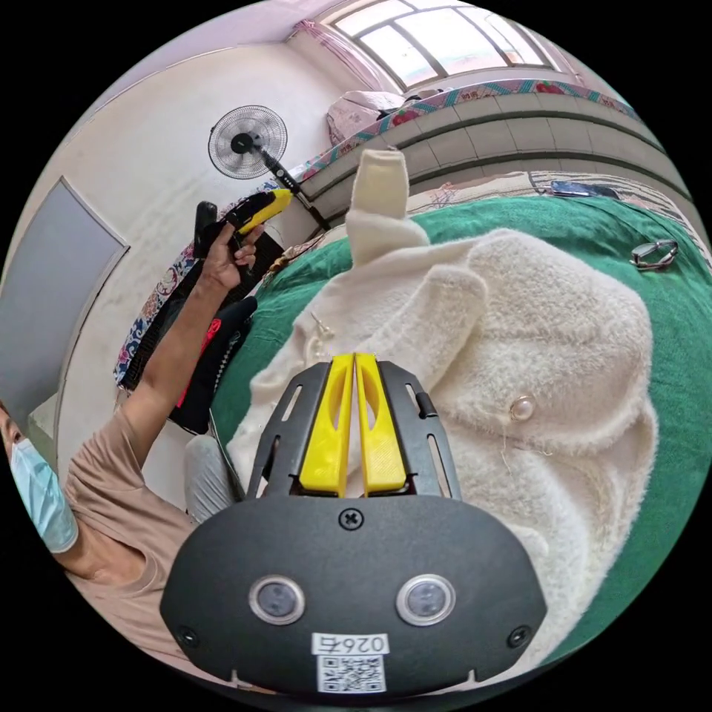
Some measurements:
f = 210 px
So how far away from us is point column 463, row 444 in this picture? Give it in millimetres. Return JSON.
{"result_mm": 159}
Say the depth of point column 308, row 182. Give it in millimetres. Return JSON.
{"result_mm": 1178}
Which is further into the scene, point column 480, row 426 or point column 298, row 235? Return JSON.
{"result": "point column 298, row 235"}
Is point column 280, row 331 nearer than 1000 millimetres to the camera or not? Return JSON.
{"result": true}
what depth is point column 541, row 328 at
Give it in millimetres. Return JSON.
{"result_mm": 138}
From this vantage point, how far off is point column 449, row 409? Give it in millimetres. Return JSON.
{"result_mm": 183}
